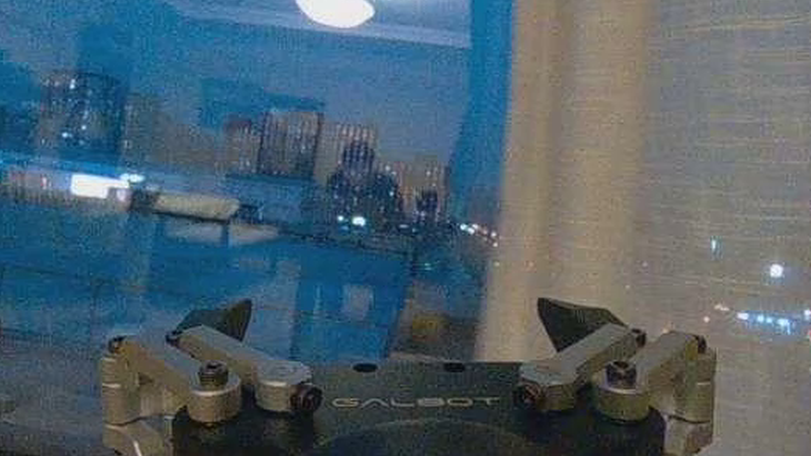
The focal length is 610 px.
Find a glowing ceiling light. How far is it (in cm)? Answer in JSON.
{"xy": [334, 6], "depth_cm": 55.9}
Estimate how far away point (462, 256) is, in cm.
54.4
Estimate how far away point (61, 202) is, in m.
0.571
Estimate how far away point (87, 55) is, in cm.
56.8
